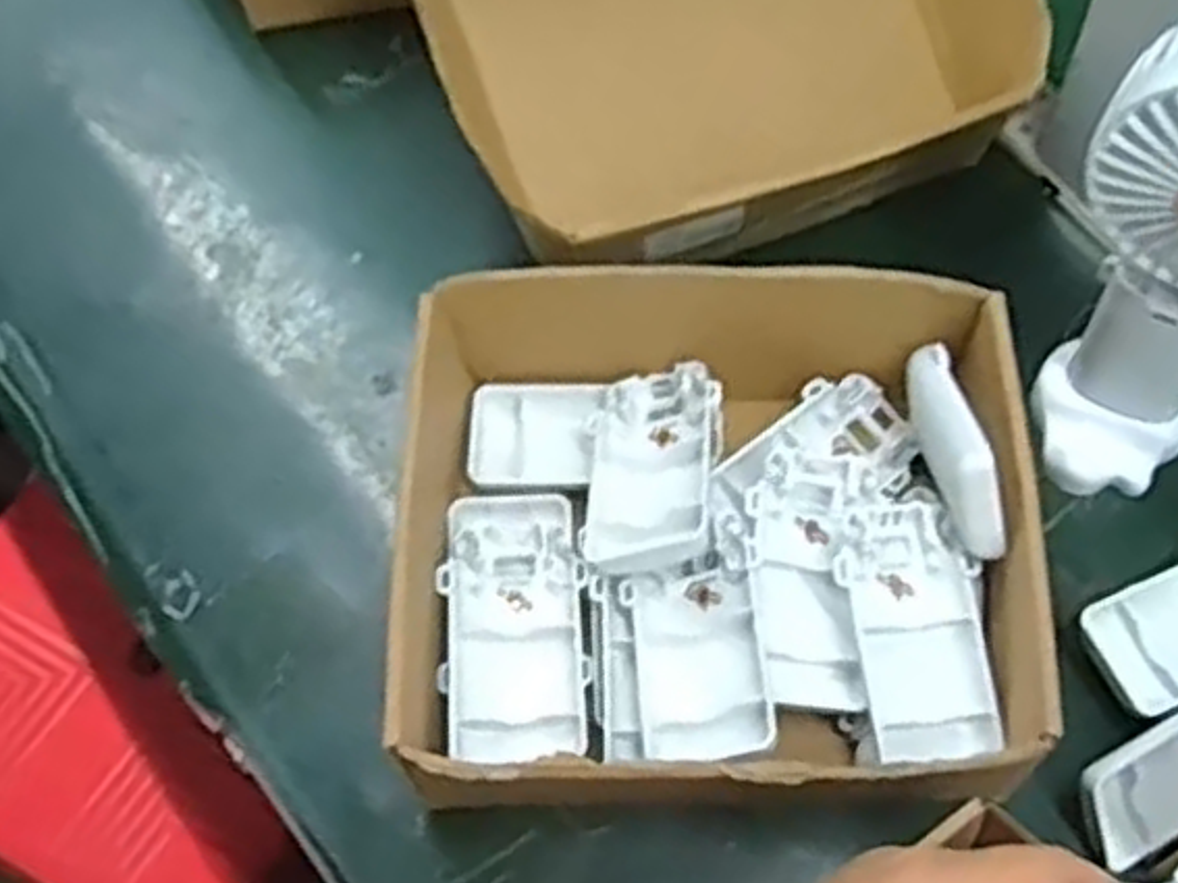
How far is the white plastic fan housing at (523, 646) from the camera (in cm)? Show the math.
Endpoints: (509, 494), (520, 766)
Physical span ~ 9.7 cm
Apparent span = sqrt((520 - 509)**2 + (766 - 494)**2) = 272 px
Focal length ~ 1350 px
Distance = focal length * physical span / apparent span = 1350 * 9.7 / 272 = 48.1 cm
